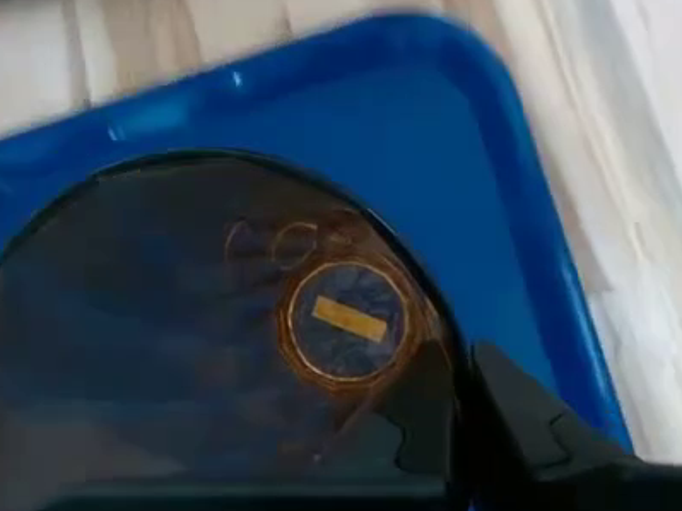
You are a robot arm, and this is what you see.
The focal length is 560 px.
**Question:** How far does point column 101, row 407 lie from the point of view of this shot? Answer in m. A rough figure will do. Answer in JSON.
**Answer:** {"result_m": 0.13}

**Question:** how about point column 305, row 72, is it farther than 0.6 m from the camera
Answer in JSON.
**Answer:** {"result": false}

**Question:** What is the depth value of point column 404, row 135? Answer in m. A rough figure will do. Answer in JSON.
**Answer:** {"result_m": 0.31}

**Question:** What's the camera depth reading for point column 47, row 74? Answer in m. A rough figure will do. Answer in JSON.
**Answer:** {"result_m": 0.38}

**Question:** What distance separates point column 387, row 185 from the camera? Answer in m. A rough figure will do. Answer in JSON.
**Answer:** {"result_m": 0.30}

